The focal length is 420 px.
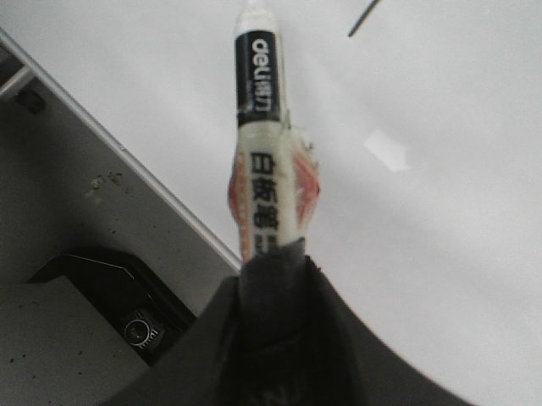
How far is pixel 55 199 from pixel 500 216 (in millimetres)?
1094

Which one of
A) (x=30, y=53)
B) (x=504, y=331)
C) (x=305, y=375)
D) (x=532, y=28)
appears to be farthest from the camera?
(x=30, y=53)

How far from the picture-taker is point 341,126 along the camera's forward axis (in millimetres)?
222

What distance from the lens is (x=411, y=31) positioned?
17.3 cm

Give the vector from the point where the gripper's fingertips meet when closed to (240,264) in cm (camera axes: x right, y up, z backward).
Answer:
(-2.8, -3.2, -25.8)

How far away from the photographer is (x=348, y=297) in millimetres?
299

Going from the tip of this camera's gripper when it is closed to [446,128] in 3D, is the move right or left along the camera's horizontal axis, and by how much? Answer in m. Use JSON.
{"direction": "right", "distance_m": 0.077}

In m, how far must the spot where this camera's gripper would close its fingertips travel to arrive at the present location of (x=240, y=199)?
0.032

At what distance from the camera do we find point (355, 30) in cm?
18.9

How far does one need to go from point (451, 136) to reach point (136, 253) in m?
0.969

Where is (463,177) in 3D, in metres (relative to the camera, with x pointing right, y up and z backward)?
(0.091, 0.008, -0.195)

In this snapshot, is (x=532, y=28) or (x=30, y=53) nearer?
(x=532, y=28)

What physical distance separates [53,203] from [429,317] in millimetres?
1040

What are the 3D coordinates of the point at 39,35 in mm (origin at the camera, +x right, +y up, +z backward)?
(-199, 138, -366)

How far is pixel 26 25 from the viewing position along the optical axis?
372mm

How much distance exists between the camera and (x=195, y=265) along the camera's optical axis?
1038 mm

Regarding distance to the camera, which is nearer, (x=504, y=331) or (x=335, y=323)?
(x=335, y=323)

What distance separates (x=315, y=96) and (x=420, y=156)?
62 mm

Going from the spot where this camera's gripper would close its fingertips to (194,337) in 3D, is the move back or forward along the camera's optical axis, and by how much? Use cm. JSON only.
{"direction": "back", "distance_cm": 3.5}

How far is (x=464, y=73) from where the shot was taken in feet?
0.557

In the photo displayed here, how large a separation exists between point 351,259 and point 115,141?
9.66 inches

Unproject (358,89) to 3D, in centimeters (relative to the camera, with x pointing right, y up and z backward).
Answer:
(4.4, 5.1, -20.4)

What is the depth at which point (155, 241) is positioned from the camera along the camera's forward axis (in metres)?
1.052

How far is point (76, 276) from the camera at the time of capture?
0.889m

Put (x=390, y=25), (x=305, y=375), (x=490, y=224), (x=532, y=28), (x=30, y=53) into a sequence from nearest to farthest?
(x=305, y=375) → (x=532, y=28) → (x=390, y=25) → (x=490, y=224) → (x=30, y=53)

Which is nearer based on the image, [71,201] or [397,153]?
[397,153]

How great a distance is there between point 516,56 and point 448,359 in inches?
7.66
